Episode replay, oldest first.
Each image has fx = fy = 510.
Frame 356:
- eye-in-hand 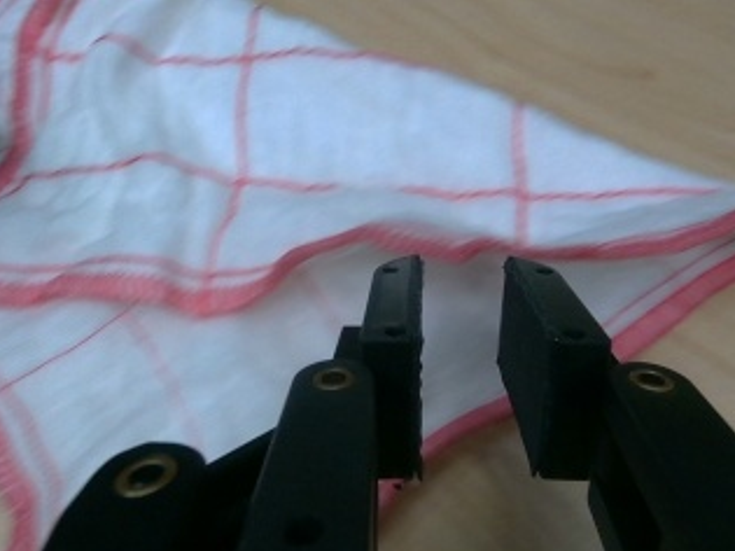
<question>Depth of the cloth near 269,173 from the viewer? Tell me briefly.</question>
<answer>Roughly 17.5 cm from the viewpoint.</answer>
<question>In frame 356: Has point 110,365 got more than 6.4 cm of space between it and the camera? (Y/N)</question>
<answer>Y</answer>
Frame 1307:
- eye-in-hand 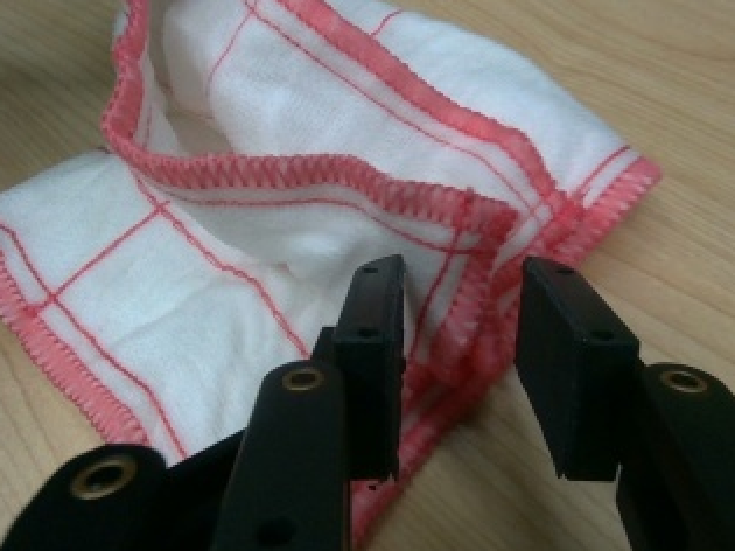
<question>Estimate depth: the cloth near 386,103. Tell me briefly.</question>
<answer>I'd say 12.2 cm.</answer>
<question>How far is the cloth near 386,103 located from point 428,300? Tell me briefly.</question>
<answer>Close to 5.2 cm.</answer>
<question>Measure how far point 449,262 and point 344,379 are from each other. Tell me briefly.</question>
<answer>It's about 3.6 cm.</answer>
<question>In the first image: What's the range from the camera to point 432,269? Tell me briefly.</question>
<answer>Its depth is about 14.7 cm.</answer>
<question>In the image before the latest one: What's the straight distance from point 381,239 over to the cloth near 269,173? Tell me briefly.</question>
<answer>The distance is about 5.0 cm.</answer>
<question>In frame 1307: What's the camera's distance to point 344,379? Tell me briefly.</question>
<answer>It's about 6.9 cm away.</answer>
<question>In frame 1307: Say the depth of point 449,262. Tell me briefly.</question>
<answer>Depth: 9.5 cm.</answer>
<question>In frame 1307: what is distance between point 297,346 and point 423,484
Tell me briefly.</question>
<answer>Around 4.1 cm, point to point.</answer>
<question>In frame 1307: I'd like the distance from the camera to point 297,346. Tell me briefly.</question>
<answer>It's about 11.1 cm away.</answer>
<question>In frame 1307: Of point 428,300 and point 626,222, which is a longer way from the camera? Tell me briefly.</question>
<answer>Point 626,222 sits farther back.</answer>
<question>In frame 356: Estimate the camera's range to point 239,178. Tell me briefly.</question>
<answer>I'd say 17.5 cm.</answer>
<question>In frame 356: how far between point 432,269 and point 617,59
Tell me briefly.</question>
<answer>It's about 12.8 cm.</answer>
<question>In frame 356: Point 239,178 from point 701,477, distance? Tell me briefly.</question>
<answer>Best guess: 15.6 cm.</answer>
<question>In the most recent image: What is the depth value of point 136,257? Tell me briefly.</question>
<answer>About 13.5 cm from the camera.</answer>
